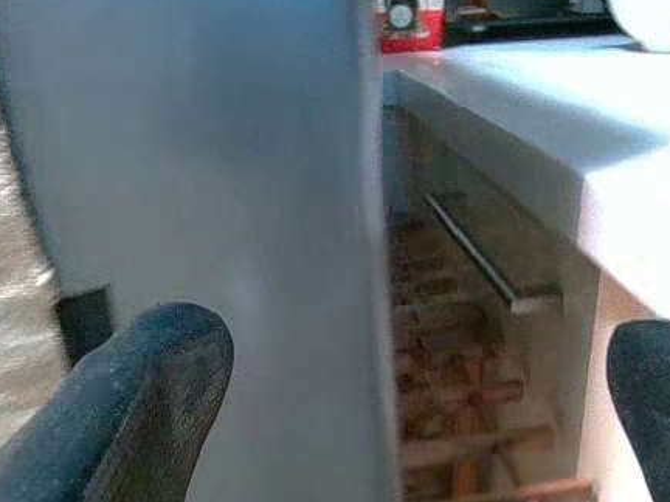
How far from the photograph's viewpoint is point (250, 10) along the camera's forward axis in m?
0.182

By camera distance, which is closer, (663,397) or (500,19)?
(663,397)

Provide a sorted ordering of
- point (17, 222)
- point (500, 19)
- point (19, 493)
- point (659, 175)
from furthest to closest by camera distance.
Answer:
point (500, 19)
point (659, 175)
point (17, 222)
point (19, 493)

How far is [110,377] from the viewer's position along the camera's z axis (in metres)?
0.071

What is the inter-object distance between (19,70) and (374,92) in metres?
0.101

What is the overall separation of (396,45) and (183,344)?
2.495 feet

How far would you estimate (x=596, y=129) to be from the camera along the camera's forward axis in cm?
36.3

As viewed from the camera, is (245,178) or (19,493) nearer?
(19,493)

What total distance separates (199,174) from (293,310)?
0.186 ft

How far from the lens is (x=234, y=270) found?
0.687 feet

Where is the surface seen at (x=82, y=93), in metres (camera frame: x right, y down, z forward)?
(-0.070, -0.044, 0.181)

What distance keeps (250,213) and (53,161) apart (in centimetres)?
5.8

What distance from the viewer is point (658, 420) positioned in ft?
0.273

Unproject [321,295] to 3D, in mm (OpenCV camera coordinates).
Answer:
(-4, 16, 218)

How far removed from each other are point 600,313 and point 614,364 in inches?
8.88

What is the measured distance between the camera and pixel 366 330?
0.746 ft

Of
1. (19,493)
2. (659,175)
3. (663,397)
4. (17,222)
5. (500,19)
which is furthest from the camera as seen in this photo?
(500,19)

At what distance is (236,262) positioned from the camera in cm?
20.8

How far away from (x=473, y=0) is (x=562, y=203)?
608mm

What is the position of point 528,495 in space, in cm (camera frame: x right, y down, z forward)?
(9.7, 12.3, 30.7)

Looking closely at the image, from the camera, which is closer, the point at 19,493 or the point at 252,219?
the point at 19,493

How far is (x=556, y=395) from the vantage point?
0.375 m

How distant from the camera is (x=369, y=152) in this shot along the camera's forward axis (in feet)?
0.674
